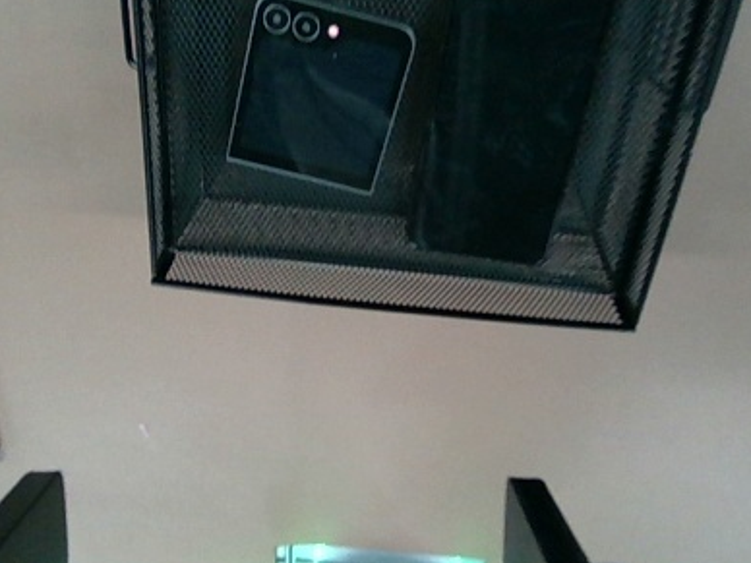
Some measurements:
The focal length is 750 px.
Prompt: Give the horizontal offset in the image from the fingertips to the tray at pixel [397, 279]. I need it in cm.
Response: 4.2 to the right

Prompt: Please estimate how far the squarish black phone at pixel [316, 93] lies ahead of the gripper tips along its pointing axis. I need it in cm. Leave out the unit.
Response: 19.1

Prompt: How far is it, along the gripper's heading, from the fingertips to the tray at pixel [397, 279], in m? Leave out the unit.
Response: 0.228

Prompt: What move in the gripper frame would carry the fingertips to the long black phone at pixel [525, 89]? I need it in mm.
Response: 94 to the right, 99 up and 179 forward

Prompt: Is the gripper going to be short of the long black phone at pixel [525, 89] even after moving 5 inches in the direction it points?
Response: yes

